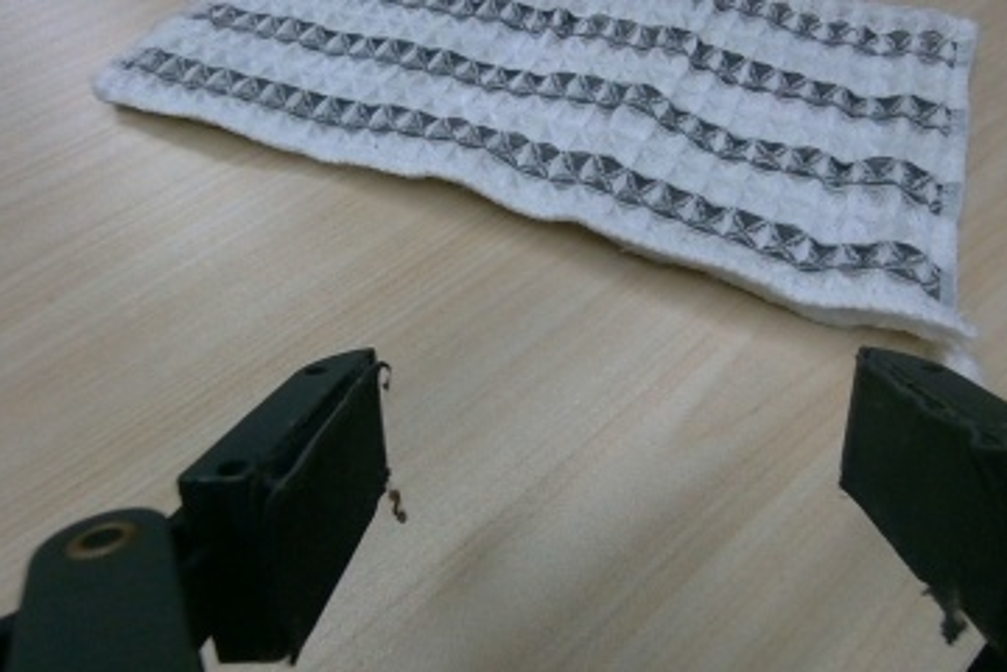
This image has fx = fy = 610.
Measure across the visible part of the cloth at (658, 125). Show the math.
Actual size ~ 28.0 cm
Edges: (151, 32), (959, 181)
Size in the image = sqrt((959 - 151)**2 + (181 - 32)**2) = 822 px
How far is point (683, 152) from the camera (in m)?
0.177
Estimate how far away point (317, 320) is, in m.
0.153
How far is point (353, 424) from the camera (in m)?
0.082
